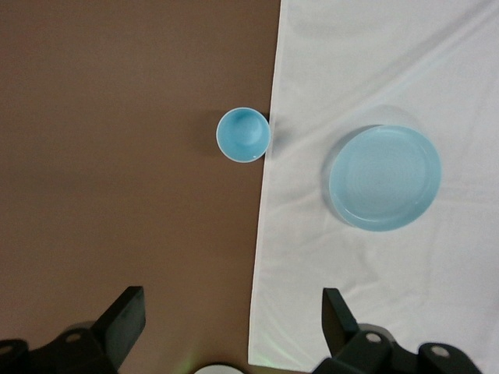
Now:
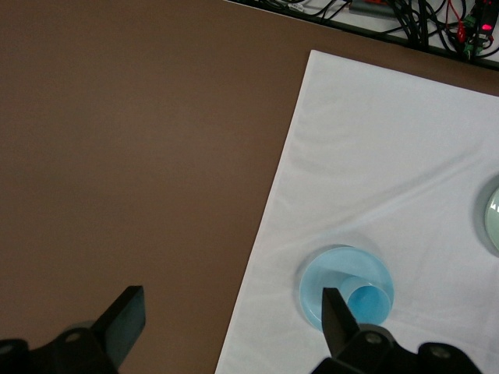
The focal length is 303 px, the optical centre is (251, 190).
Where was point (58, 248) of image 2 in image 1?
[43, 202]
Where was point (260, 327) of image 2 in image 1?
[292, 237]
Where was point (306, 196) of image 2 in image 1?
[320, 73]
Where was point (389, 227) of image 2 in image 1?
[429, 91]
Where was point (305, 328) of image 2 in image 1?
[341, 228]
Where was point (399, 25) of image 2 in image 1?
out of view
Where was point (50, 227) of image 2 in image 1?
[25, 181]
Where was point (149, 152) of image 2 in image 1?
[108, 59]
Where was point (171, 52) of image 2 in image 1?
out of view
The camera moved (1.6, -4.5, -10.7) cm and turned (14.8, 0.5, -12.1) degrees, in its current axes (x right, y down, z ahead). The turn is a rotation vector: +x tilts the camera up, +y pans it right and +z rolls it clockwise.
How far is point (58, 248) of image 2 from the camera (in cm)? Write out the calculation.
Same point in image 1: (43, 202)
Lens distortion: small
Without the rotation = (43, 202) rotated by (-14.8, -0.5, 12.1) degrees = (28, 236)
Parallax in x = 28 - 58 = -30 px
Pixels from centre = 28 - 251 = -223 px
Depth = (focal length · move right - pixels from centre · move ahead) / parallax = (303 · 1.6 - (-223) · (-10.7)) / (-30) = (484.8 - 2386.1) / (-30) = -1901.3 / (-30) = 63.4 cm
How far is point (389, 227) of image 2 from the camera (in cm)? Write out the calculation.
Same point in image 1: (429, 91)
Lens distortion: small
Without the rotation = (429, 91) rotated by (-14.8, -0.5, 12.1) degrees = (428, 209)
Parallax in x = 428 - 389 = 39 px
Pixels from centre = 428 - 251 = 177 px
Depth = (focal length · move right - pixels from centre · move ahead) / parallax = (303 · 1.6 - 177 · (-10.7)) / 39 = (484.8 - (-1893.9)) / 39 = 2378.7 / 39 = 61.0 cm
